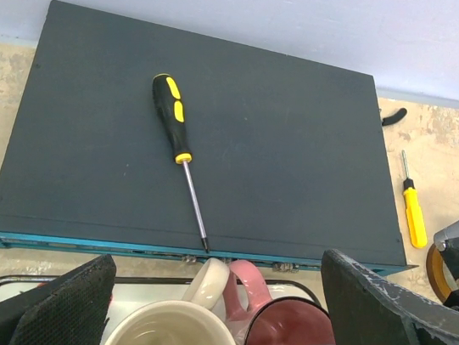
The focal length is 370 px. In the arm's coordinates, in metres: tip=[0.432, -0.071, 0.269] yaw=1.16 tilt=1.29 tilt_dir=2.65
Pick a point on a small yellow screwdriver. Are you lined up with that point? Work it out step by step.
Small yellow screwdriver: pixel (415, 217)
Where the gripper would land if lowered straight down: (178, 303)
Gap right in the image ≈ 0.333 m
Gap up in the image ≈ 0.150 m
Image right, in the arm's axes = (cos(yaw), sin(yaw)) = (cos(1.16), sin(1.16)) = (0.399, 0.917)
Image up, in the arm's axes = (-sin(yaw), cos(yaw)) = (-0.917, 0.399)
Move = gap right × image right + gap up × image up = 0.333 × (0.399, 0.917) + 0.150 × (-0.917, 0.399) = (-0.005, 0.365) m
Target = tip + move = (0.432, -0.071) + (-0.005, 0.365) = (0.427, 0.294) m
Distance to move = √((-0.005)² + 0.365²) = 0.365 m
Lined up (within 0.02 m)? 0.365 ≥ 0.02, so no
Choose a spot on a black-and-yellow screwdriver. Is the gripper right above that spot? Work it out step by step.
Black-and-yellow screwdriver: pixel (165, 90)
Where the gripper would land if lowered straight down: (178, 303)
Gap right in the image ≈ -0.023 m
Gap up in the image ≈ 0.230 m
Image right, in the arm's axes = (cos(yaw), sin(yaw)) = (cos(1.16), sin(1.16)) = (0.399, 0.917)
Image up, in the arm's axes = (-sin(yaw), cos(yaw)) = (-0.917, 0.399)
Move = gap right × image right + gap up × image up = -0.023 × (0.399, 0.917) + 0.230 × (-0.917, 0.399) = (-0.220, 0.071) m
Target = tip + move = (0.432, -0.071) + (-0.220, 0.071) = (0.212, 0.000) m
Distance to move = √((-0.220)² + 0.071²) = 0.231 m
Lined up (within 0.02 m)? 0.231 ≥ 0.02, so no
